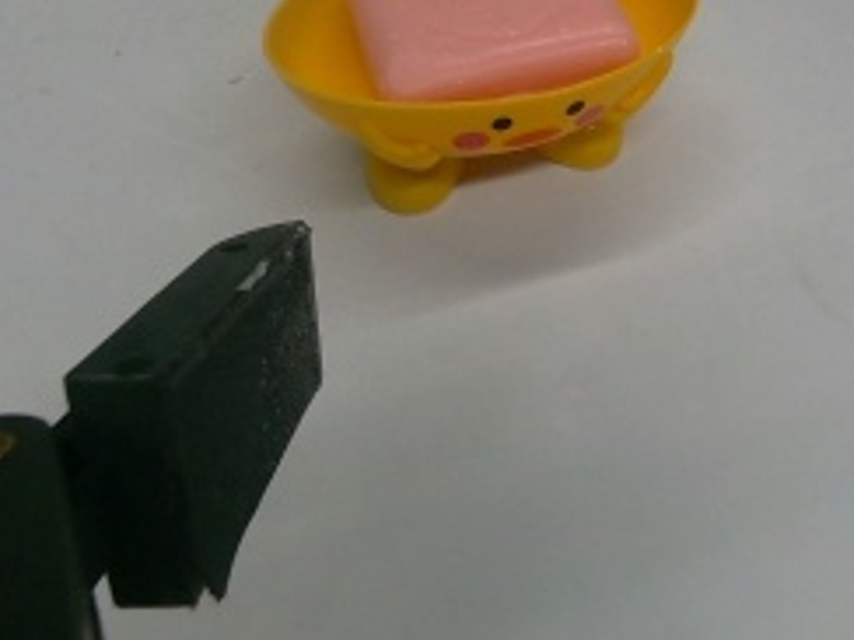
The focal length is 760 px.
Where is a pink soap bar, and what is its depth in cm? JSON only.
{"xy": [495, 22], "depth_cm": 21.3}
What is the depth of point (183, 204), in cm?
23.5
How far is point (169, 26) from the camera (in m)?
0.28
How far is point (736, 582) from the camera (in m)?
0.19
